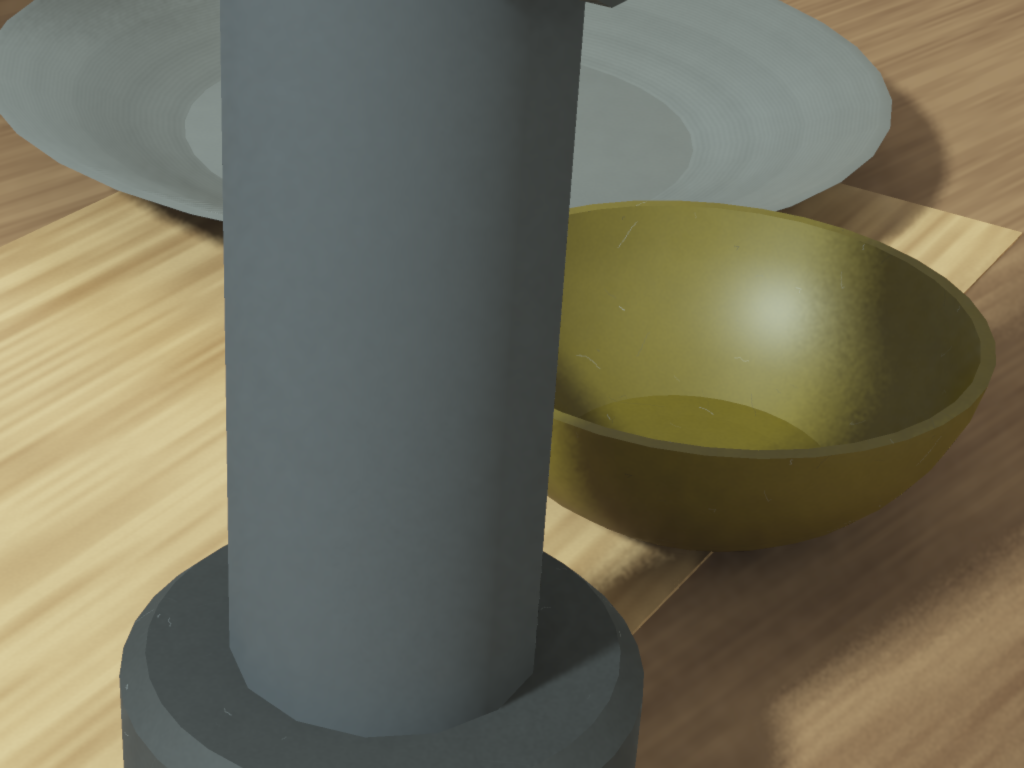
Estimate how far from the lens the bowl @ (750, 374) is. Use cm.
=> roughly 44.4 centimeters
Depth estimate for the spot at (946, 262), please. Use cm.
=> roughly 52.4 centimeters
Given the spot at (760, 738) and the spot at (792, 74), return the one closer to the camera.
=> the spot at (760, 738)
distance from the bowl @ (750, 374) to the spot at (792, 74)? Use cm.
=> roughly 17.9 centimeters
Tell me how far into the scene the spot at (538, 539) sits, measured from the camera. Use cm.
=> roughly 28.8 centimeters
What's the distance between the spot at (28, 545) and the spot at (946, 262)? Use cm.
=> roughly 25.9 centimeters
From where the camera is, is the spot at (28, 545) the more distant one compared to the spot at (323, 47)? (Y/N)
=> Y
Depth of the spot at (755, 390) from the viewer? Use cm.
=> roughly 44.2 centimeters
